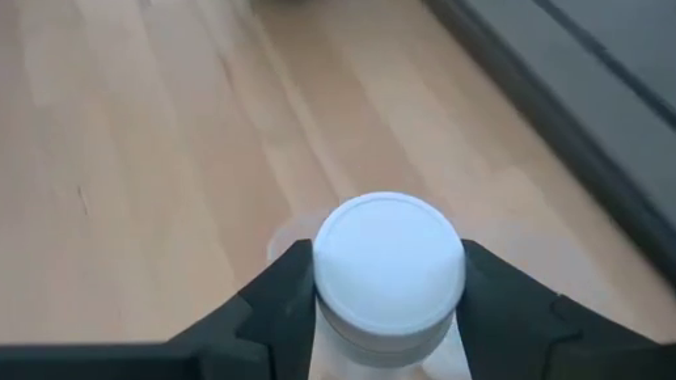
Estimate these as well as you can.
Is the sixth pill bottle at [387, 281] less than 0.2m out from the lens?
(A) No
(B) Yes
(B)
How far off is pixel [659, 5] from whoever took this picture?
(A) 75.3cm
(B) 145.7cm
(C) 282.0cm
(B)
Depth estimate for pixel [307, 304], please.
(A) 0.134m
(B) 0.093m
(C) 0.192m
(B)
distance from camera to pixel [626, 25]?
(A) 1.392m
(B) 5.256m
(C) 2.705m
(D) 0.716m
(A)
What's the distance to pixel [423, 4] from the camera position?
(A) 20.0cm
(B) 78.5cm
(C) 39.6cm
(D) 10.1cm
(C)
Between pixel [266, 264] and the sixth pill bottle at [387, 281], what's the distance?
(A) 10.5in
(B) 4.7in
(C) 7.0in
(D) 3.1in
(C)
